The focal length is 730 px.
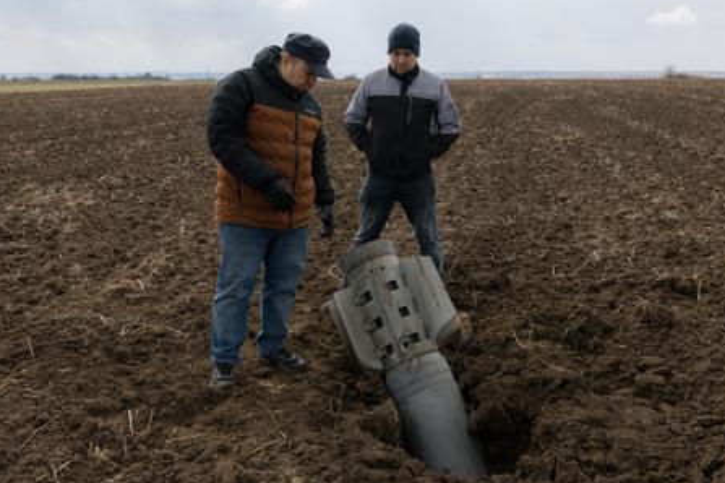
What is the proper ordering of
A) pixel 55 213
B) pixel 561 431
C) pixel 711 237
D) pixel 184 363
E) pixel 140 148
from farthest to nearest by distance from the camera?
pixel 140 148 → pixel 55 213 → pixel 711 237 → pixel 184 363 → pixel 561 431

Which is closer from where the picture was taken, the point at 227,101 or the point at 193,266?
the point at 227,101

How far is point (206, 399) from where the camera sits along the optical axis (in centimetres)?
413

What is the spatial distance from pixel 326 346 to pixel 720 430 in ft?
8.19

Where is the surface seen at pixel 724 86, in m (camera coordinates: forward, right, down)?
(33.25, 17.03, -7.29)

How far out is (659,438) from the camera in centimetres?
357

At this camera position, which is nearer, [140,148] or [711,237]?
[711,237]

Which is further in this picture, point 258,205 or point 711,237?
point 711,237

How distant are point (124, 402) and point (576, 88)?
33253mm

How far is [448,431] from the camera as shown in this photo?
3.90 metres

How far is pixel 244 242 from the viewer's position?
410 centimetres

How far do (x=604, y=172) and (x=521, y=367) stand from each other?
681cm

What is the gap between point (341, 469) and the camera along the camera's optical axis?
130 inches

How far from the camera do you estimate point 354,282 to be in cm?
429

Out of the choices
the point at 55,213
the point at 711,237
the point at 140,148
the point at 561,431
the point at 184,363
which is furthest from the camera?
the point at 140,148

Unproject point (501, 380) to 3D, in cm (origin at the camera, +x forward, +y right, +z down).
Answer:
(428, 82, 81)

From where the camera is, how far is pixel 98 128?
1759 centimetres

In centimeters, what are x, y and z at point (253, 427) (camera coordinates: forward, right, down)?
(376, -54, 93)

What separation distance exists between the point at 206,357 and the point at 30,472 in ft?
4.54

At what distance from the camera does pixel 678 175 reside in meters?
9.87

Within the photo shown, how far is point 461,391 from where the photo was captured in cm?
449

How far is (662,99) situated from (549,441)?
22793 mm

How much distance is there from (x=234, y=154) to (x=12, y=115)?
764 inches
